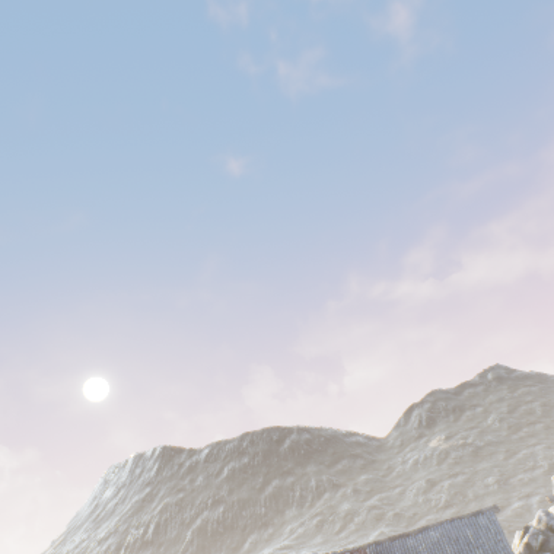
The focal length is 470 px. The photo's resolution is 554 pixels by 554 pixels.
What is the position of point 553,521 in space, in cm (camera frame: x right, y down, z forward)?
(1826, 1661, 3055)

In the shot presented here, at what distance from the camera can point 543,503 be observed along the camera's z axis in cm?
6504

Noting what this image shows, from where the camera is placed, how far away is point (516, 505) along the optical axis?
2668 inches

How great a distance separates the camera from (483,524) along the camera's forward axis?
78.5ft

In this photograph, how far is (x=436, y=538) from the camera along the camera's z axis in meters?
24.1

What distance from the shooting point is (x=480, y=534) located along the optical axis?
23472 millimetres

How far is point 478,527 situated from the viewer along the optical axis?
23817 millimetres

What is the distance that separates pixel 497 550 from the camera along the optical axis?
2233cm

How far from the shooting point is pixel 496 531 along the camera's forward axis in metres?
23.2

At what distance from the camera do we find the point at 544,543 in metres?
29.7
